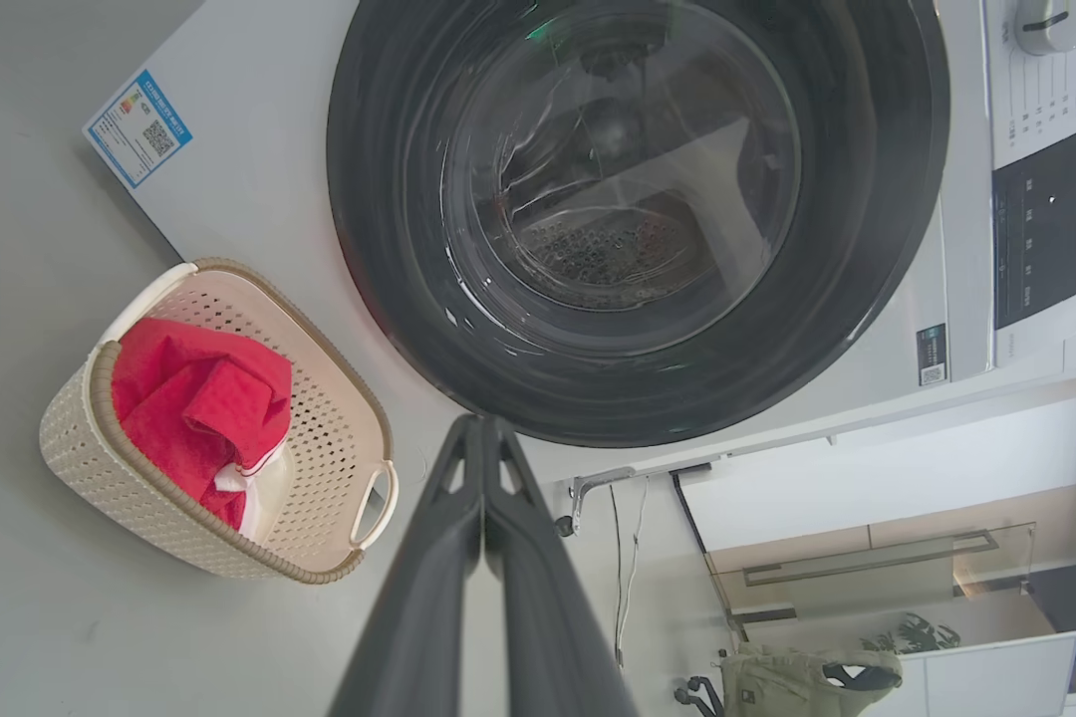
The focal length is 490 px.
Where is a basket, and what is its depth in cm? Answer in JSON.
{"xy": [212, 295], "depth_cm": 42.1}
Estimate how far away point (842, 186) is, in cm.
34.8
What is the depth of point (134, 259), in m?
0.483
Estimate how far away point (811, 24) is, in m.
0.309
